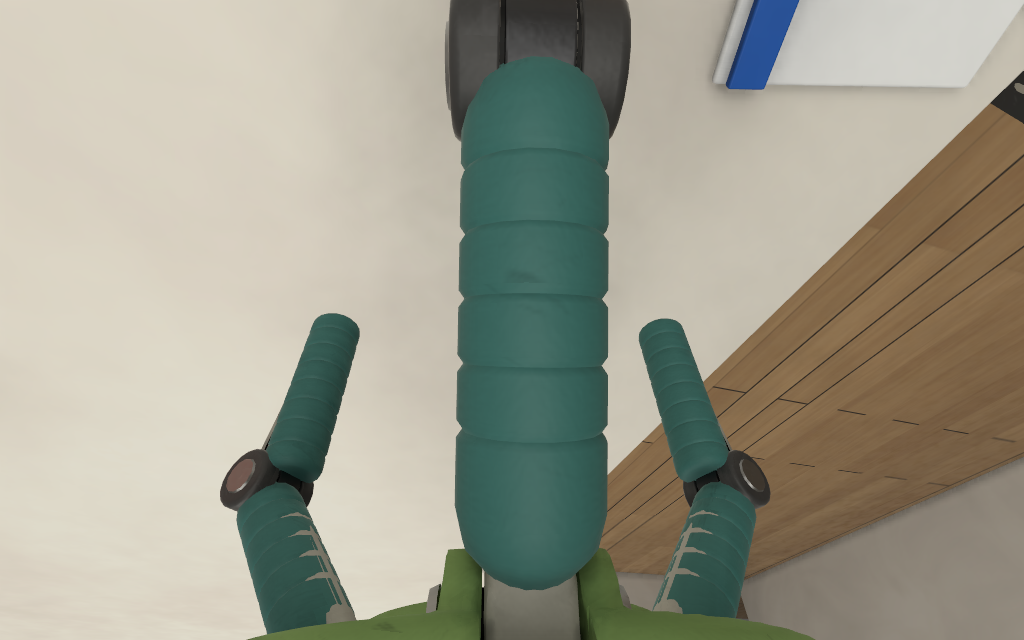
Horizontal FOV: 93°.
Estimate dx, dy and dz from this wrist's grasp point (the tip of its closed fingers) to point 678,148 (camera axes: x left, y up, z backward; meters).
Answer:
(-0.062, 0.045, -0.046)

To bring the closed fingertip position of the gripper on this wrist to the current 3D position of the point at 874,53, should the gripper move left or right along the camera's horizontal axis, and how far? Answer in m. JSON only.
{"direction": "right", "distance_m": 0.115}

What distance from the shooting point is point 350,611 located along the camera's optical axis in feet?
0.284

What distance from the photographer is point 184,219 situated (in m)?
0.192

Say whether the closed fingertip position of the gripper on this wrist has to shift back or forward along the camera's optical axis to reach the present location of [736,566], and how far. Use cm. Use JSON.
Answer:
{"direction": "back", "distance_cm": 3.3}

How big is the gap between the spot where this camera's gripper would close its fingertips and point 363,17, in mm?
84

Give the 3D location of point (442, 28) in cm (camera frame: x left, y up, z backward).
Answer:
(2.1, 8.7, -14.5)

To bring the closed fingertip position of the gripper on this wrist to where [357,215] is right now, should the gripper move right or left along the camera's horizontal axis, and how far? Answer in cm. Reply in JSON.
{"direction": "left", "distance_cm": 6.0}

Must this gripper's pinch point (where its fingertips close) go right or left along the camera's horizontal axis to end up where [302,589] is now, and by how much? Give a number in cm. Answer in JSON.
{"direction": "left", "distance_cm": 3.6}

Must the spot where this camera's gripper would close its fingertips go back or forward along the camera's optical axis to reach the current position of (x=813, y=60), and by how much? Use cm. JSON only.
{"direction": "forward", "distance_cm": 2.2}

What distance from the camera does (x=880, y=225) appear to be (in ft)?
3.708

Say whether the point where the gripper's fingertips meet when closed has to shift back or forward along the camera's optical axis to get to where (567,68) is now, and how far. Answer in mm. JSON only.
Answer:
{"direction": "back", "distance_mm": 89}

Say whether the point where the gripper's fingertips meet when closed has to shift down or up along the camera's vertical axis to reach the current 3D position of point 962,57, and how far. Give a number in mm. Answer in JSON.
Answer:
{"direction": "up", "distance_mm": 65}

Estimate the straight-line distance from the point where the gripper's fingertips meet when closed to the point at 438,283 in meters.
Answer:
0.096

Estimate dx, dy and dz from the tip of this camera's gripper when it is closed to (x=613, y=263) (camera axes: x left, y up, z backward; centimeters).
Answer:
(-4.7, 0.8, -8.5)

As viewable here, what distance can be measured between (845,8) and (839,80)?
22 millimetres

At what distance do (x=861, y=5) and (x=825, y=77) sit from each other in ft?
0.066

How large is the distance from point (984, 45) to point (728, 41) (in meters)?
0.081

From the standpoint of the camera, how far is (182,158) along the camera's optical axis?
173 mm

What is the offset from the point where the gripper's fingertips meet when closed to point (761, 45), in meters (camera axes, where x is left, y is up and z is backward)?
(-0.077, 0.065, -0.015)
